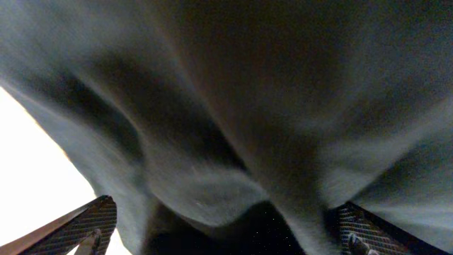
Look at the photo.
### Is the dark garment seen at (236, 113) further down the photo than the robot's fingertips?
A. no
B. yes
A

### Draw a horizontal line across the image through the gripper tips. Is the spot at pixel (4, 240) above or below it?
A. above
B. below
B

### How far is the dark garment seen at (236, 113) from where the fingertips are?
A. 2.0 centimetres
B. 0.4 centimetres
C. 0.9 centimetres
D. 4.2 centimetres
D

